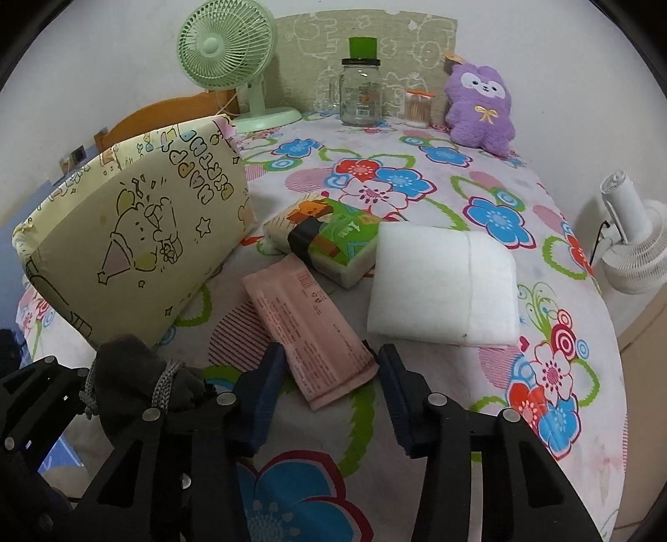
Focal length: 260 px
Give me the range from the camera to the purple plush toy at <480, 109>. Approximately 313 millimetres.
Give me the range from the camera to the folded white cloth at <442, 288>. Approximately 125 millimetres.
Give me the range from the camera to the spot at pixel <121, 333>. Approximately 99 millimetres.
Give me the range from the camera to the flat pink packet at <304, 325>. Approximately 130 millimetres.
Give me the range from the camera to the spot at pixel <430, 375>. Approximately 118 millimetres.
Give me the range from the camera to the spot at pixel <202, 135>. Approximately 117 millimetres.
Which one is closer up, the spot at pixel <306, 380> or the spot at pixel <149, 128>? Should be the spot at pixel <306, 380>.
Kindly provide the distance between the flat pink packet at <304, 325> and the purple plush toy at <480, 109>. Looks like 465 millimetres.
